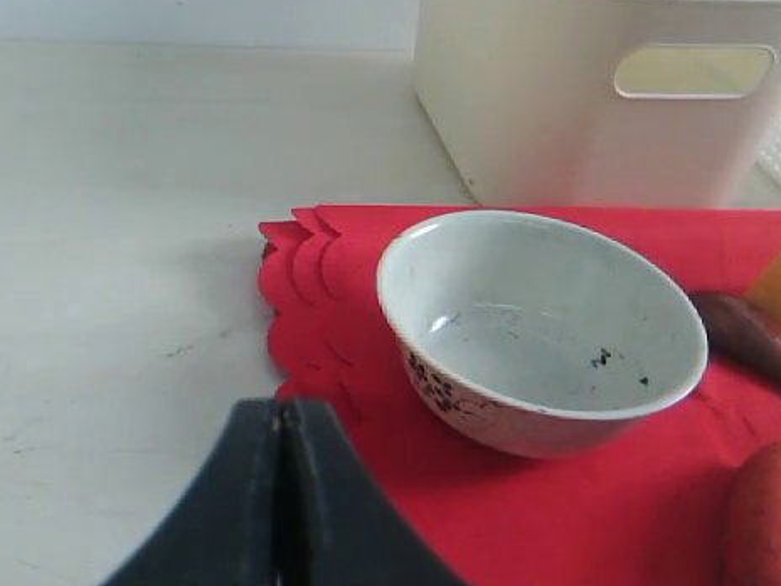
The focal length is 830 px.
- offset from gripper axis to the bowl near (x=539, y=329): right: 11.5 cm, then down: 9.6 cm
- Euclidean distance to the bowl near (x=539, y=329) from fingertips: 27.7 cm
